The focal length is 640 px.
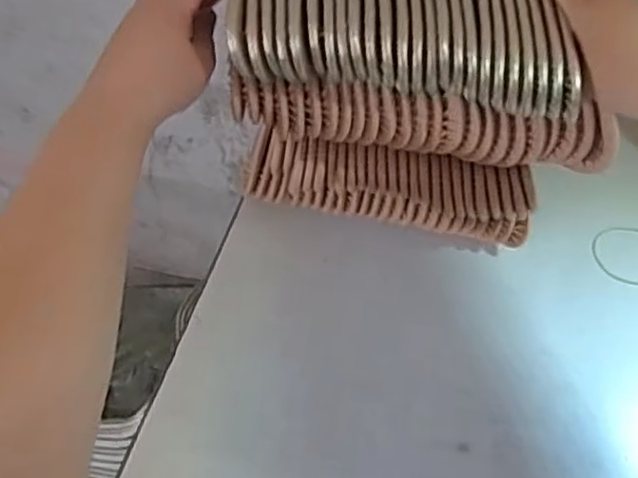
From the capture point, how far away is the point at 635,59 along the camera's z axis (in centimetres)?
36.1

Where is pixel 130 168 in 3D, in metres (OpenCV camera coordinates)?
(-0.112, -0.044, 0.411)

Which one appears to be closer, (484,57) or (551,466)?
(484,57)

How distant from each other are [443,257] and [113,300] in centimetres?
31.0

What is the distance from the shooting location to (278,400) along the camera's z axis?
558mm

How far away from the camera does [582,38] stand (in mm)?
388

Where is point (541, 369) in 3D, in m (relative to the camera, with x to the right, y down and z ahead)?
(0.191, 0.111, 0.533)

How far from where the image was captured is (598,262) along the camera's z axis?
1.887 feet

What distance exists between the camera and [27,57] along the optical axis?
961 millimetres

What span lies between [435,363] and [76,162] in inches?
12.77

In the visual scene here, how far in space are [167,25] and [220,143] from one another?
23.75 inches

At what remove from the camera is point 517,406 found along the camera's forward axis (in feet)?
1.700

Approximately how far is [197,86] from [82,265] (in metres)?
0.141

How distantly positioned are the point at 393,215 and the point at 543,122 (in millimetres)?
179

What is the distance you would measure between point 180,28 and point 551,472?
42.3cm

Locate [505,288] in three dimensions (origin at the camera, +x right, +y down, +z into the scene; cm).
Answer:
(17.1, 4.5, 57.1)

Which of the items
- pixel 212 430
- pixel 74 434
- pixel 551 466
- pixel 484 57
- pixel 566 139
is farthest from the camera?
pixel 212 430

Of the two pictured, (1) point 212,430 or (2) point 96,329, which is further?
(1) point 212,430

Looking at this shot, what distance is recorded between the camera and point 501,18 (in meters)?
0.406

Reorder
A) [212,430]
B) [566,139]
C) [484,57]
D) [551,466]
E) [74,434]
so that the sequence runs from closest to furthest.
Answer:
[74,434] → [484,57] → [566,139] → [551,466] → [212,430]

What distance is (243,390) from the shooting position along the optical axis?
22.17 inches

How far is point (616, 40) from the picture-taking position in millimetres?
368
